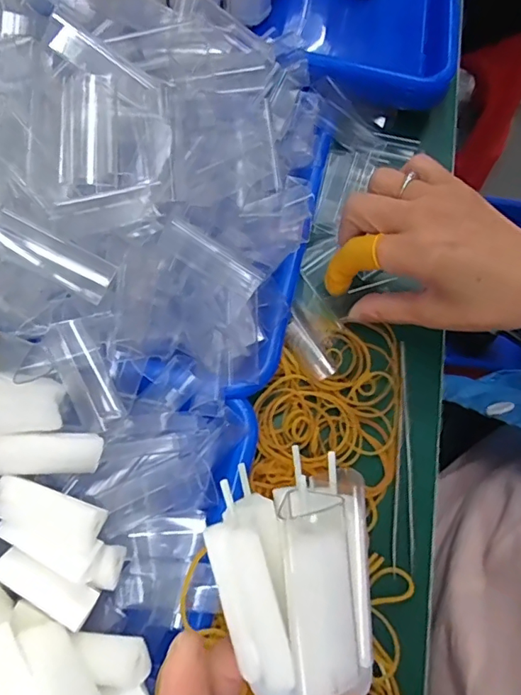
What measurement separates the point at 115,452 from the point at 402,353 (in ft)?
0.613

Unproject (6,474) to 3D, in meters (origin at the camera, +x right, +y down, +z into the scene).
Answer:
(-0.109, 0.054, 0.215)

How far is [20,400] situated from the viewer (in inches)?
8.44

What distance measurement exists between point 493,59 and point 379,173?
3.033 ft

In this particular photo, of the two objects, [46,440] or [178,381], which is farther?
[178,381]

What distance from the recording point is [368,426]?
308 mm

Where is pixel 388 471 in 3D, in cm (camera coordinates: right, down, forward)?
(7.7, 7.3, 29.8)

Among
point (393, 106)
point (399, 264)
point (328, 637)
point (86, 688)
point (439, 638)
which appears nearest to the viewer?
point (328, 637)

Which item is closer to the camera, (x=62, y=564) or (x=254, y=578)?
(x=254, y=578)

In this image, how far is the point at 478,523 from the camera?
33.2 cm

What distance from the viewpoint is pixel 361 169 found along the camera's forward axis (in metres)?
0.349

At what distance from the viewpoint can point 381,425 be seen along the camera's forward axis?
30.9 centimetres

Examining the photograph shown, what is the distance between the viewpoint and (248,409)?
282 mm

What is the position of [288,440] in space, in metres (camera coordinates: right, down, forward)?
(0.017, 0.055, 0.297)

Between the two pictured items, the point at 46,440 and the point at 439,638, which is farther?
the point at 439,638

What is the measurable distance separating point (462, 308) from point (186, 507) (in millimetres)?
183

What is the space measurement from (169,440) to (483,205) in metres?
0.219

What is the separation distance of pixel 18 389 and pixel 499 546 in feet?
0.915

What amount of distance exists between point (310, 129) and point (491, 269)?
0.512 feet

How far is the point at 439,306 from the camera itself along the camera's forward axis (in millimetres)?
275

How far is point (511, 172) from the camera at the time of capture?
1.461m

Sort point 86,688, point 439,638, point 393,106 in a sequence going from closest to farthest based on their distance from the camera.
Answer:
point 86,688 < point 439,638 < point 393,106

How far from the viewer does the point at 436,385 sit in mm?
328
